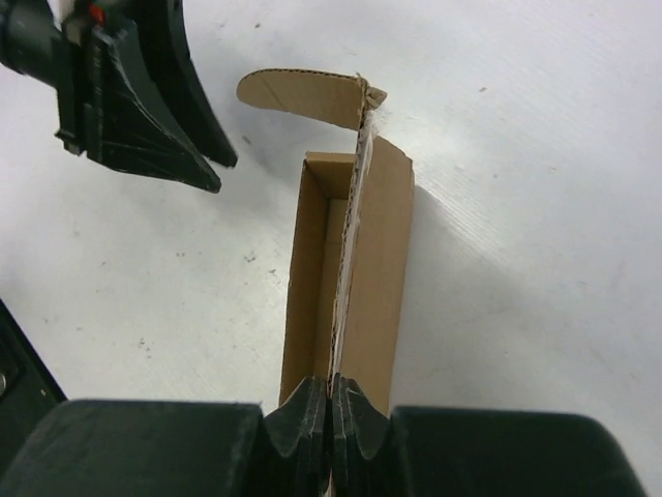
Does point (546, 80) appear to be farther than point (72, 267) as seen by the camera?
No

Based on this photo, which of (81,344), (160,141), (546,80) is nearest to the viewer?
(160,141)

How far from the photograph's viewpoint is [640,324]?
0.924ft

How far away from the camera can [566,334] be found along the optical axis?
0.297 meters

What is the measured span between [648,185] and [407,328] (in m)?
0.194

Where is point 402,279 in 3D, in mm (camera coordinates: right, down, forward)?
(58, 25, 322)

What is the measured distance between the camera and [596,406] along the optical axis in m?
0.299

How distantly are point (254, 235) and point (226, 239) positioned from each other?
0.029 metres

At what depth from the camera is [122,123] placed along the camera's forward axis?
23.3 cm

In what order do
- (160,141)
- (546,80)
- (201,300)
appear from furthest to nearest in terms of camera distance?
(201,300), (546,80), (160,141)

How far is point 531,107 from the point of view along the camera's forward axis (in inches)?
10.99

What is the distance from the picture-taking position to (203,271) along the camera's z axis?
38.0cm

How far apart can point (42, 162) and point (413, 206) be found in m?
0.377

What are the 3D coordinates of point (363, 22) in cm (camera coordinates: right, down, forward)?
(2.6, -16.8, 30.1)

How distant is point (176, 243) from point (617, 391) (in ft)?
1.251

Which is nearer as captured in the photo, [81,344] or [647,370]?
[647,370]

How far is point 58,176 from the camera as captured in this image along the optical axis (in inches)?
16.20

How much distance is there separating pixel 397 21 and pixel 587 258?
21.7cm

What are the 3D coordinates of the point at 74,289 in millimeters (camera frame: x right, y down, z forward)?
(-272, 45, 431)

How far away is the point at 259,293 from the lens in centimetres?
36.6

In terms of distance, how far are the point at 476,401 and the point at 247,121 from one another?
29.6 cm

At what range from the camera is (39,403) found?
0.455 meters

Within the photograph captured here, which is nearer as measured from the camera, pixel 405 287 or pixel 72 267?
pixel 405 287
